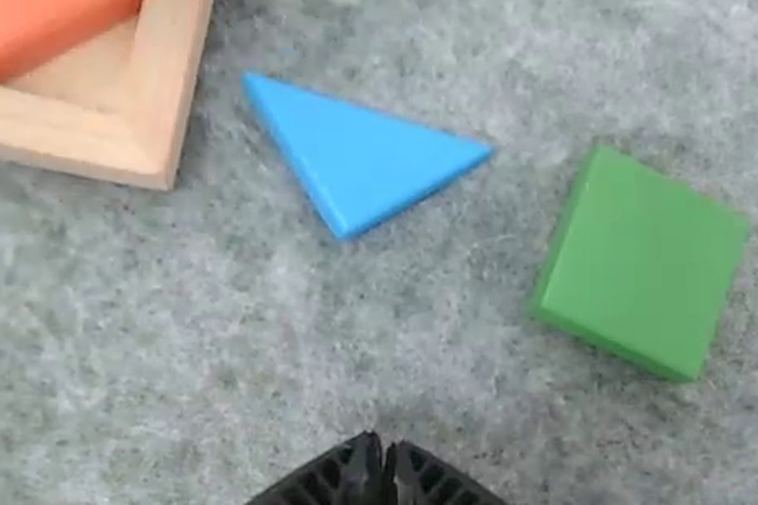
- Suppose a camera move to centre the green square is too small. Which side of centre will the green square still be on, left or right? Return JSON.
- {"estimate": "right"}
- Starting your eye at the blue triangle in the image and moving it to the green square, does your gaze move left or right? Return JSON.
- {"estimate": "right"}
